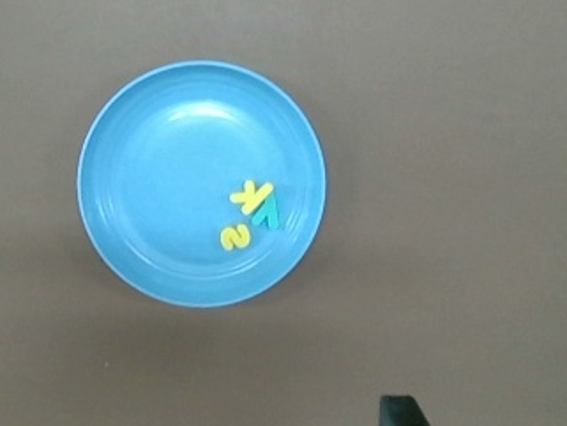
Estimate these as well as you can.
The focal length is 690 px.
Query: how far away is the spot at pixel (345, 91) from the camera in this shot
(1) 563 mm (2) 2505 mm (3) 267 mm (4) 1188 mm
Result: (1)
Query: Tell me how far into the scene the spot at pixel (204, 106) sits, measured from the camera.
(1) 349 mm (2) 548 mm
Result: (2)
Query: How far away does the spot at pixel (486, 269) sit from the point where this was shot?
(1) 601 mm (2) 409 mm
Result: (1)
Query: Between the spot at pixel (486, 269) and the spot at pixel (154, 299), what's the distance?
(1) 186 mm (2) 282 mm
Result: (2)
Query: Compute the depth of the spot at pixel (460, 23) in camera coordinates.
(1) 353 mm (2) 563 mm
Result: (2)
